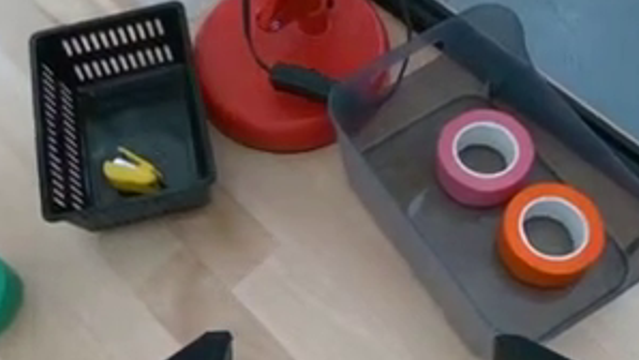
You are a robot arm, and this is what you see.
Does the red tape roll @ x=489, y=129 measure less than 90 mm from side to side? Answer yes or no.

Yes.

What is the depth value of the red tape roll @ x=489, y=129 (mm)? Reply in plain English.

Maybe 468 mm.

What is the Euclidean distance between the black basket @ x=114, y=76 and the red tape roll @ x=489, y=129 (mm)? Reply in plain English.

roughly 284 mm

